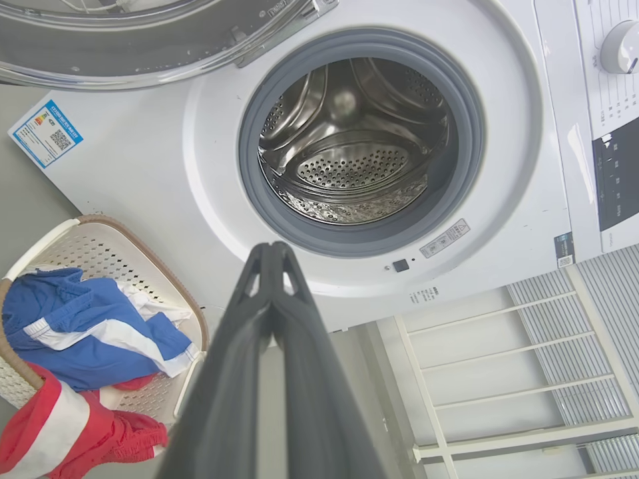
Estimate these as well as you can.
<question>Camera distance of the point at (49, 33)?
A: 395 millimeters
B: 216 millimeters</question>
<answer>B: 216 millimeters</answer>
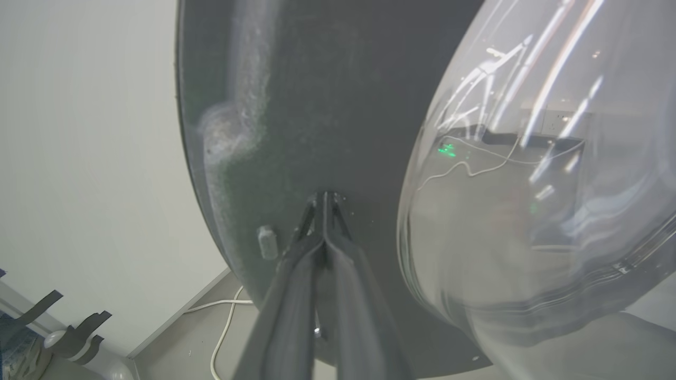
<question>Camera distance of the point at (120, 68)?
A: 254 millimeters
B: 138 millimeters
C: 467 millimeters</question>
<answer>C: 467 millimeters</answer>
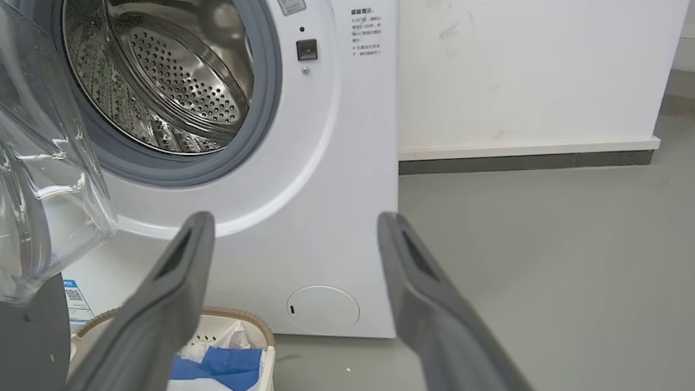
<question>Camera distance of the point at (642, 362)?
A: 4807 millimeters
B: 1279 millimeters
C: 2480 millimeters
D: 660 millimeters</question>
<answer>D: 660 millimeters</answer>
